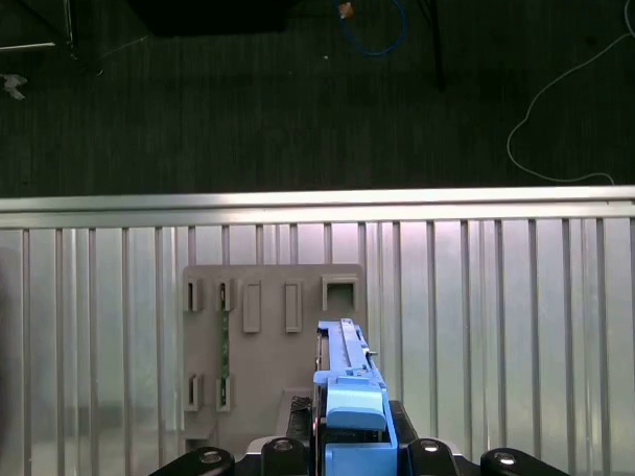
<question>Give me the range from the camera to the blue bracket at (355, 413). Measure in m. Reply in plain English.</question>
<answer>Approximately 0.11 meters.</answer>
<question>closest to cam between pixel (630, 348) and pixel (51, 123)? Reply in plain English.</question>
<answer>Pixel (630, 348) is nearer.</answer>
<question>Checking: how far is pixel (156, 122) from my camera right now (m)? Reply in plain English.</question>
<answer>1.31 meters or so.</answer>
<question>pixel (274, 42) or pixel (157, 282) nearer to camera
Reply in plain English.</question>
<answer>That's pixel (157, 282).</answer>
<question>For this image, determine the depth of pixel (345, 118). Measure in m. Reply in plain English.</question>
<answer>I'd say 1.30 meters.</answer>
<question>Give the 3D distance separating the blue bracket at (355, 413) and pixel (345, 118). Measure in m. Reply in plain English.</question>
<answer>Around 1.27 meters, point to point.</answer>
